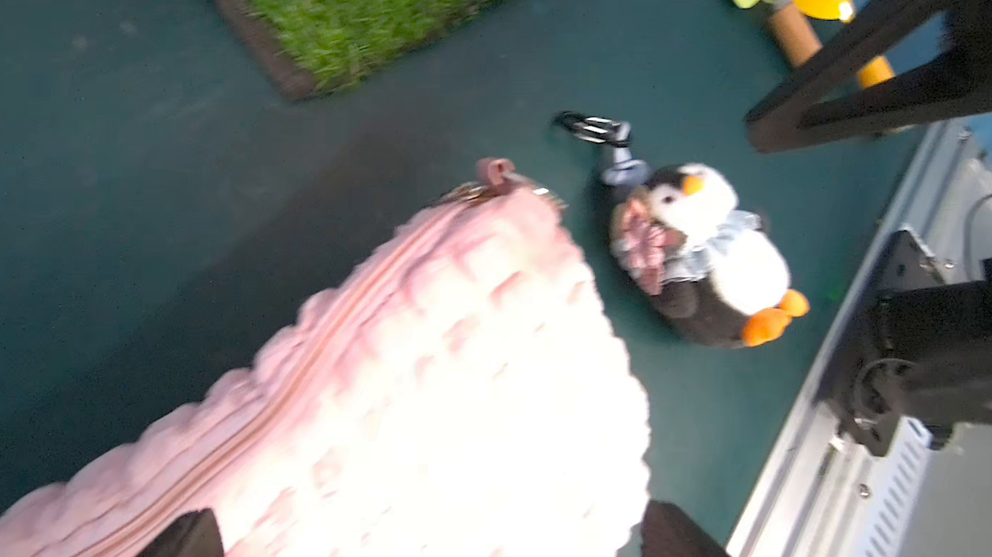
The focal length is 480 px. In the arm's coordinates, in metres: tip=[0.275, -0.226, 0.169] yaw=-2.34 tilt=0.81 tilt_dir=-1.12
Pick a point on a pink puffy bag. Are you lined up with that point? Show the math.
Pink puffy bag: pixel (419, 472)
Going straight down, the gripper lands at: (357, 456)
Gap right in the picture ≈ 0.023 m
Gap up in the picture ≈ -0.006 m
Picture right, in the arm's axes = (cos(yaw), sin(yaw)) = (cos(-2.34), sin(-2.34)) = (-0.696, -0.718)
Picture up, in the arm's axes = (-sin(yaw), cos(yaw)) = (0.718, -0.696)
Move = gap right * picture right + gap up * picture up = 0.023 * (-0.696, -0.718) + (-0.006) * (0.718, -0.696) = (-0.020, -0.012) m
Target = tip + move = (0.275, -0.226) + (-0.020, -0.012) = (0.255, -0.238) m
Distance to move = sqrt((-0.020)^2 + (-0.012)^2) = 0.023 m
Lined up (within 0.02 m)? 0.023 >= 0.02, so no
